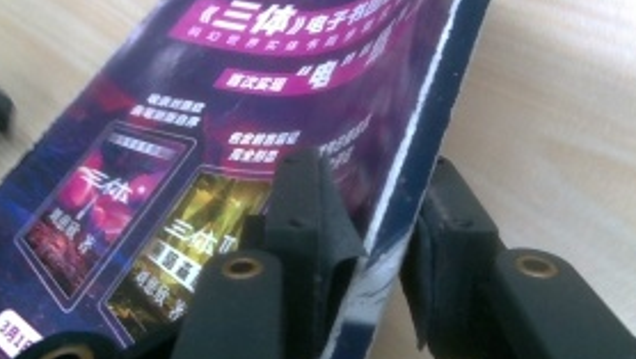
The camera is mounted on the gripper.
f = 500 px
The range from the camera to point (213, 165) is 17.3 cm.
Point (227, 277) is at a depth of 6.6 cm.
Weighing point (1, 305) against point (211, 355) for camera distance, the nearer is point (211, 355).
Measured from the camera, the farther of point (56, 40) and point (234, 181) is point (56, 40).
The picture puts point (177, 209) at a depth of 16.8 cm.
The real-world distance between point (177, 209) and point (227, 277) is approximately 10.8 cm.
